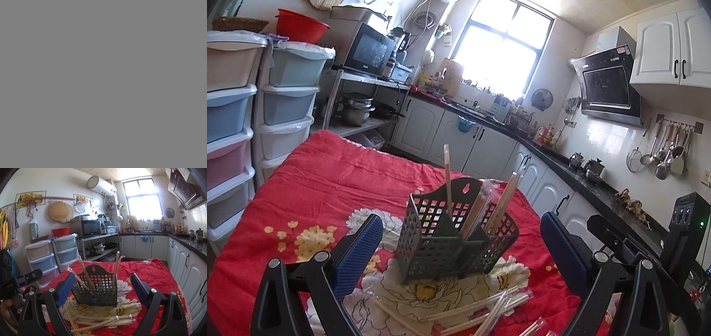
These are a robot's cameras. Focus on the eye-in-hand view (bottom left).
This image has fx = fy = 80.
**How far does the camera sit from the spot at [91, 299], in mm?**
267 mm

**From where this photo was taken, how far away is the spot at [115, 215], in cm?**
213.9 cm

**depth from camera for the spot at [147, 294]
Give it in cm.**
6.5 cm

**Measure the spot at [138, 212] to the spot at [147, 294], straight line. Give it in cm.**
259.8 cm

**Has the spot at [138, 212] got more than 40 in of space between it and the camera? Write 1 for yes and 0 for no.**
1

